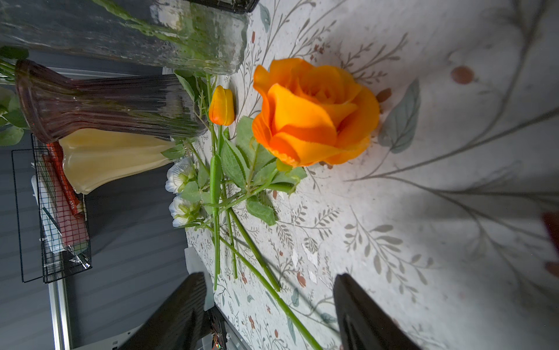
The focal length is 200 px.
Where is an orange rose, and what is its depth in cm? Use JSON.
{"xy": [315, 123], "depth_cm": 9.4}
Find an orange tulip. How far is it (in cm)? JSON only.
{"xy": [222, 113], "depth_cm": 24.6}
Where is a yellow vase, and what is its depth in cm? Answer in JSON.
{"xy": [103, 156], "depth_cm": 39.6}
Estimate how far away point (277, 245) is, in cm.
21.6
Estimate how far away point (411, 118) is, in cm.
9.7
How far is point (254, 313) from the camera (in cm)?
29.6
